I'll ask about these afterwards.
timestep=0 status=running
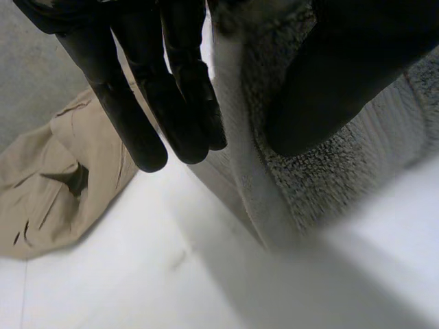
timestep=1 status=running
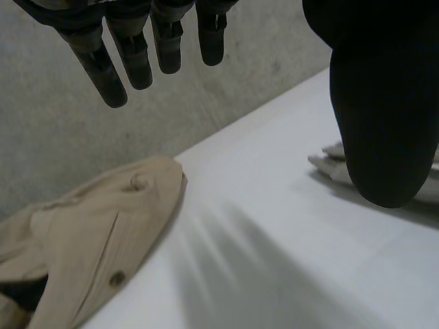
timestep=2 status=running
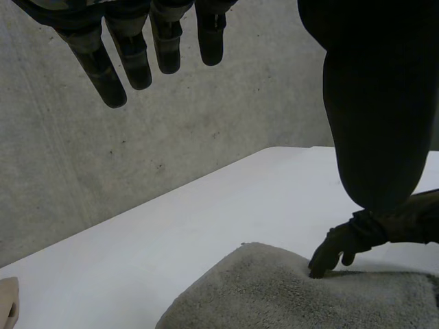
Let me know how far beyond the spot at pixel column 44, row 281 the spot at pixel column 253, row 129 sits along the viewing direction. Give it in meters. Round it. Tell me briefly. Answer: 0.50 meters behind.
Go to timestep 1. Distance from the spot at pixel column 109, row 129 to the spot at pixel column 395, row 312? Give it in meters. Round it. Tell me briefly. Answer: Around 0.61 meters, point to point.
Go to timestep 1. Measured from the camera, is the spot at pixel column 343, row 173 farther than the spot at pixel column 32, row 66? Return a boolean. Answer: False
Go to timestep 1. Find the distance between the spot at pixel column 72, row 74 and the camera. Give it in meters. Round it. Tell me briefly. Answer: The depth is 0.57 meters.
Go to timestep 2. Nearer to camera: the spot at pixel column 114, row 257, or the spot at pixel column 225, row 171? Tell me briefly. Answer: Should be the spot at pixel column 114, row 257.
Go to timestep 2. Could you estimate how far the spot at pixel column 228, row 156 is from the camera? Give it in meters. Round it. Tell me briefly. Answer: Around 0.88 meters.
